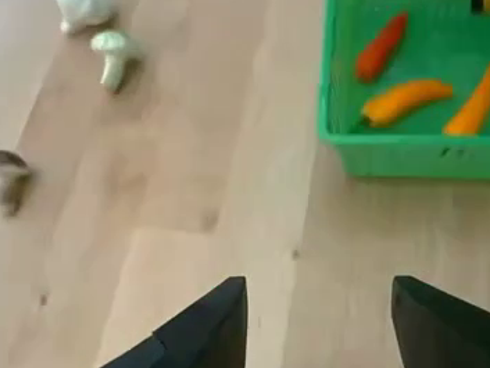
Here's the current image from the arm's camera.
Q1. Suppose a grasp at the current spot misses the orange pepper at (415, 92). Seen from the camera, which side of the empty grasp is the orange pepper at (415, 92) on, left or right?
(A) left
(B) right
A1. B

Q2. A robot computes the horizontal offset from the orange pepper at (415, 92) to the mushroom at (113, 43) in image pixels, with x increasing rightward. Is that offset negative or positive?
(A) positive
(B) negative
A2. B

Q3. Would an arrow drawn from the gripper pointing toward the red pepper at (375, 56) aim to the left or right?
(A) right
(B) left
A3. A

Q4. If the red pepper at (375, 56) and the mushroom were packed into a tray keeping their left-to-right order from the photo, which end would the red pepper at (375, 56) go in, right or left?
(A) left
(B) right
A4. B

